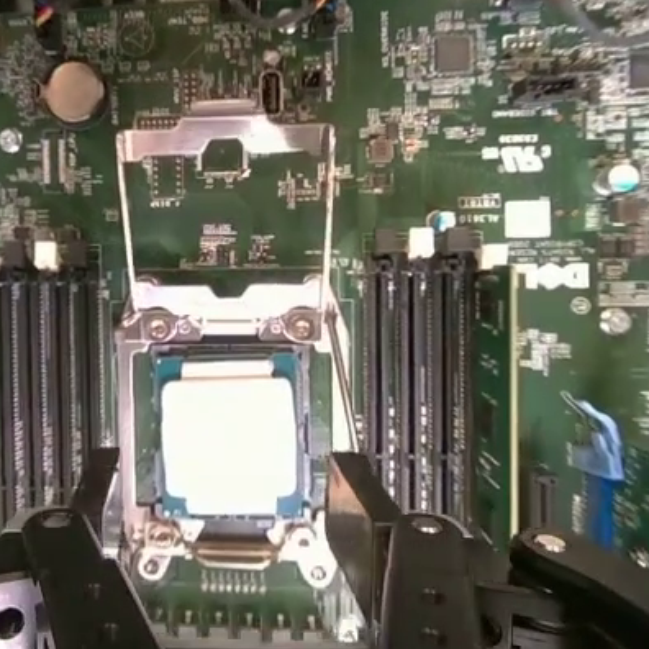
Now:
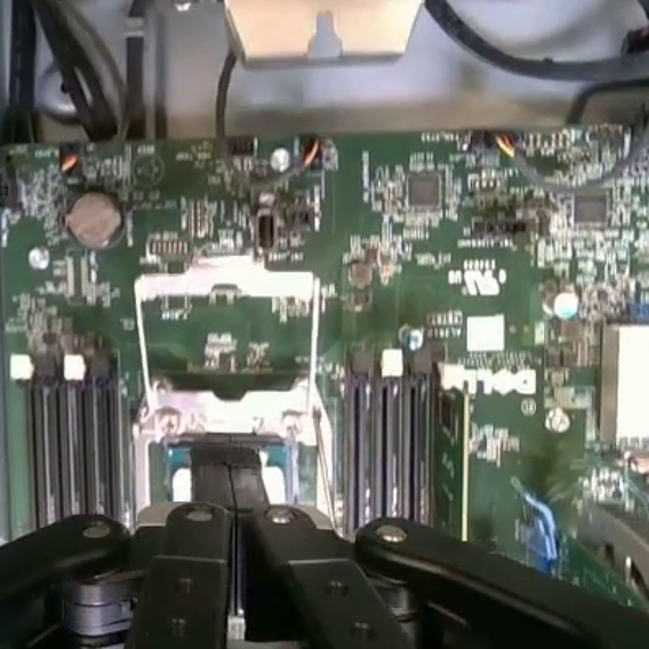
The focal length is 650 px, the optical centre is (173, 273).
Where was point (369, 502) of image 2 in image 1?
[394, 424]
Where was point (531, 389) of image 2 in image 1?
[583, 283]
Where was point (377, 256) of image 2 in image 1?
[399, 130]
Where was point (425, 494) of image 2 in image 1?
[460, 411]
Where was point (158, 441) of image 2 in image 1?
[144, 351]
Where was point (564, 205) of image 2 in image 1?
[617, 67]
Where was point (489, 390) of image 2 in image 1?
[533, 285]
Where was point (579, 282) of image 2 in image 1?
[636, 156]
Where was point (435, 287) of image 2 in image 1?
[467, 165]
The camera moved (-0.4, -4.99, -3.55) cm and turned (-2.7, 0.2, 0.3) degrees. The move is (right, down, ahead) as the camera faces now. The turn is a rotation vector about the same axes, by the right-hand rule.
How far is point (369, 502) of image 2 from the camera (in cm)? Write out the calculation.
In image 1: (394, 424)
Lens distortion: small
With the camera's turn undone = (394, 424) rotated by (2.7, -0.2, -0.3) degrees = (390, 391)
Parallax in y = 391 − 502 = -111 px
Pixels from centre = 391 − 273 = 118 px
Depth = (focal length × move down − pixels from centre × move ahead) ÷ parallax = (650 × (-4.99) − 118 × (-3.55)) ÷ (-111) = (-3243.5 − (-418.9)) ÷ (-111) = -2824.6 ÷ (-111) = 25.4 cm
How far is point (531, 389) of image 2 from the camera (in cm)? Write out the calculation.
In image 1: (583, 283)
Lens distortion: small
With the camera's turn undone = (583, 283) rotated by (2.7, -0.2, -0.3) degrees = (580, 250)
Parallax in y = 250 − 389 = -139 px
Pixels from centre = 250 − 273 = -23 px
Depth = (focal length × move down − pixels from centre × move ahead) ÷ parallax = (650 × (-4.99) − (-23) × (-3.55)) ÷ (-139) = (-3243.5 − 81.65) ÷ (-139) = -3325.15 ÷ (-139) = 23.9 cm
